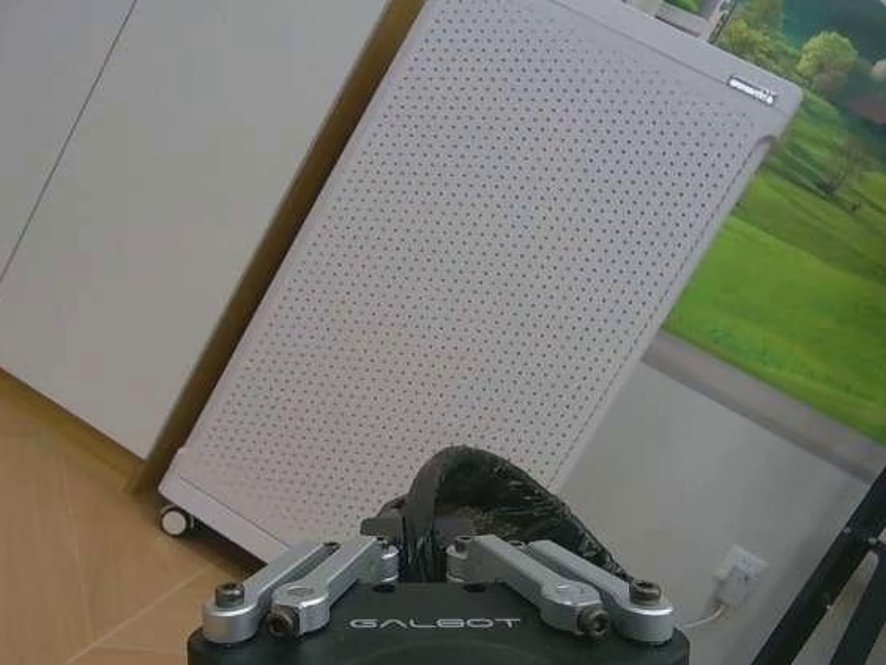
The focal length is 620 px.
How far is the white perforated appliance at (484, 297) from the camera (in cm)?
94.5
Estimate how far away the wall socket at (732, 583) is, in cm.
138.7
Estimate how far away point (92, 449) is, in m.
1.10
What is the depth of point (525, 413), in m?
0.93
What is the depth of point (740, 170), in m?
0.88
